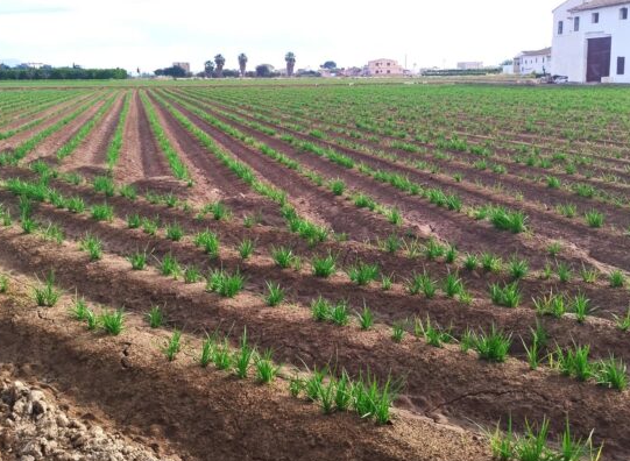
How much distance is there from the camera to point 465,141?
66.6 feet

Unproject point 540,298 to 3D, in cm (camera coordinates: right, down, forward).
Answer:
(244, 73, 730)

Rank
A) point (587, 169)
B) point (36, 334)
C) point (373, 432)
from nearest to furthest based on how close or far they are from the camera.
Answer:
point (373, 432), point (36, 334), point (587, 169)

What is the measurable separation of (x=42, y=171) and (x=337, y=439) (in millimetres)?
12844

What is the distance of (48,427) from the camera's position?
460 cm

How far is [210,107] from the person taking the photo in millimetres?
39965

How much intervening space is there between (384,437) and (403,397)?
0.86 metres

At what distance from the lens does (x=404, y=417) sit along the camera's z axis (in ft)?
15.5

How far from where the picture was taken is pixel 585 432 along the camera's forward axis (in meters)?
4.62

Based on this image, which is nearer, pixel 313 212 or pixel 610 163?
pixel 313 212

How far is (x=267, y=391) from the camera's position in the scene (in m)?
4.99

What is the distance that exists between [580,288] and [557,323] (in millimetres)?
1324

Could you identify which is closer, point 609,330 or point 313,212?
point 609,330

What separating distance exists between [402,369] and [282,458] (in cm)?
155

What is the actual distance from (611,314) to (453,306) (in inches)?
62.5

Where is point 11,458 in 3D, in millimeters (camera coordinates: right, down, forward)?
(-1913, 1432, 4288)

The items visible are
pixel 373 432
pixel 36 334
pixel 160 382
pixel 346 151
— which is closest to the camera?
pixel 373 432

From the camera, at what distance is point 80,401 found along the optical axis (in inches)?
204

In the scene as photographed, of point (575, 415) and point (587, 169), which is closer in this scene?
point (575, 415)

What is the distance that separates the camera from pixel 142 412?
4969 millimetres

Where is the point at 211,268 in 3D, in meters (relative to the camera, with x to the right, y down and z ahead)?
(-1.30, 0.47, 8.47)

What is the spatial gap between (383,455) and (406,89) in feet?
194

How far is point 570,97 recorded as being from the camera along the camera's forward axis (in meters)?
40.1
